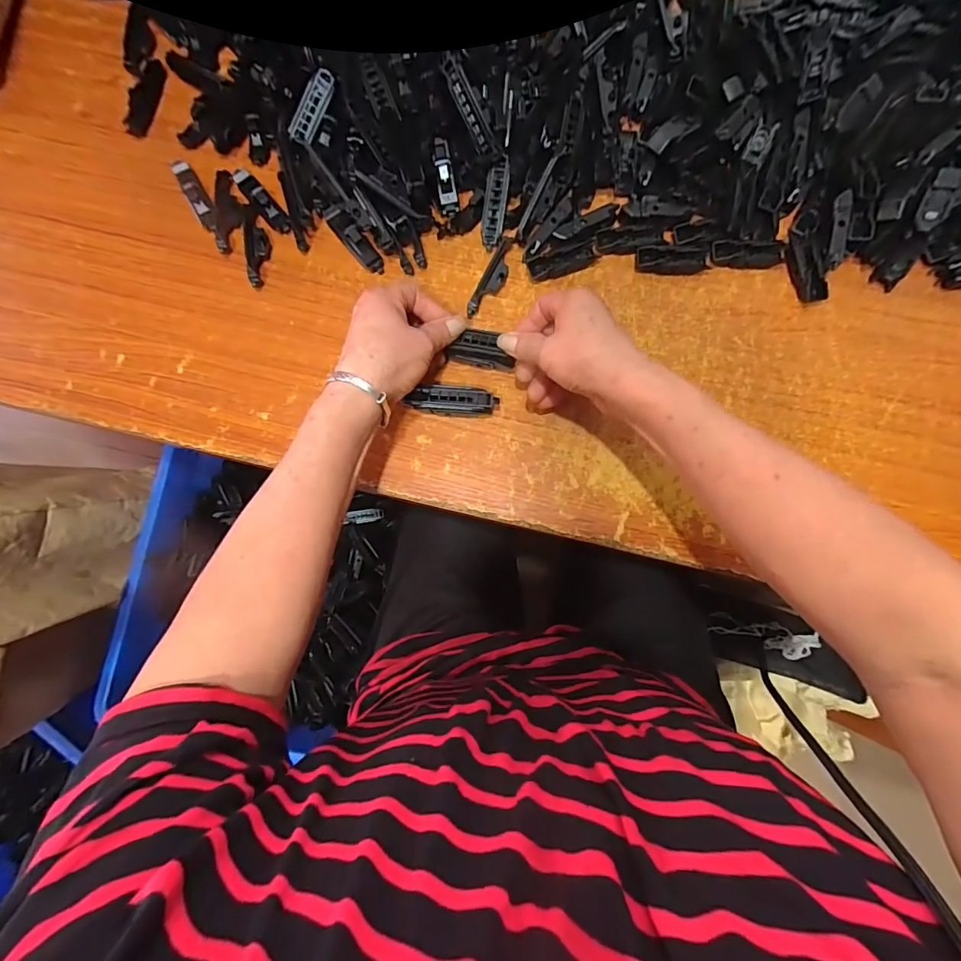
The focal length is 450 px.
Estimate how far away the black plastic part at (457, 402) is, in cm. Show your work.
Endpoints: (404, 397), (498, 405)
True span ≈ 8.2 cm
Span in pixels = √((498 - 404)² + (405 - 397)²) = 94 px
Depth = focal length × true span / span in pixels = 450 × 8.2 / 94 = 39.3 cm
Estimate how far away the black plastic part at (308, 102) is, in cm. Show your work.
Endpoints: (328, 70), (297, 143)
True span ≈ 7.2 cm
Span in pixels = √((328 - 297)² + (143 - 70)²) = 79 px
Depth = focal length × true span / span in pixels = 450 × 7.2 / 79 = 41.0 cm
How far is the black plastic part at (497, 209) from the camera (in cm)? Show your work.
Endpoints: (502, 157), (491, 251)
True span ≈ 8.7 cm
Span in pixels = √((502 - 491)² + (251 - 157)²) = 95 px
Depth = focal length × true span / span in pixels = 450 × 8.7 / 95 = 41.2 cm
